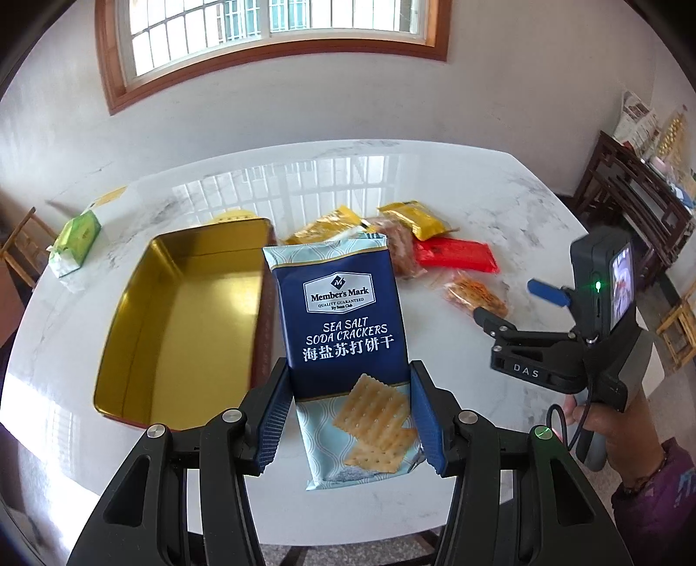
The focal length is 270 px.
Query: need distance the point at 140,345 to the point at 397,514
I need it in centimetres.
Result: 31.6
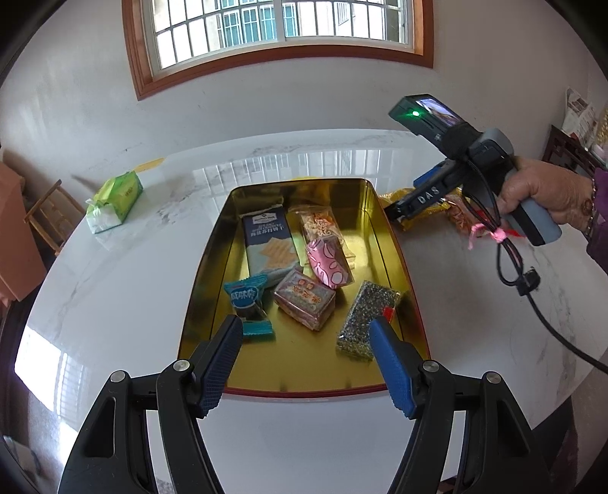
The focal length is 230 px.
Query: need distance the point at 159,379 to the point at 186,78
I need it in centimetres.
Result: 124.5
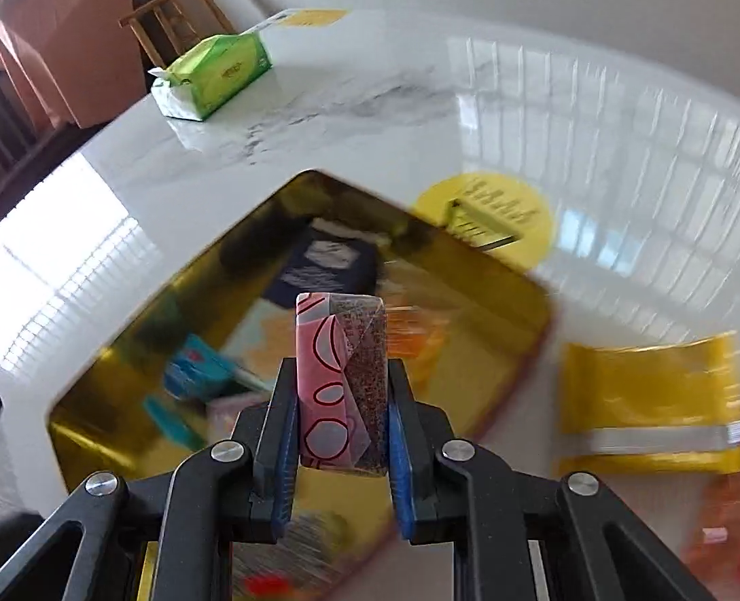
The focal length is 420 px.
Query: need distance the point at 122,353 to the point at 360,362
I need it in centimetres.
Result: 18.7
